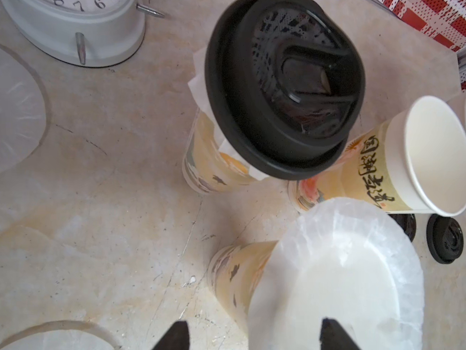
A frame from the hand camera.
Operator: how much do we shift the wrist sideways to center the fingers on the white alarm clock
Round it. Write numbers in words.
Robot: Left: fourteen centimetres.
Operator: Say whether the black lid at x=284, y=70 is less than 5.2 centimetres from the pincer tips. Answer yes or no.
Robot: No.
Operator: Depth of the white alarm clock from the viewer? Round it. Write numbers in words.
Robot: Twenty centimetres.
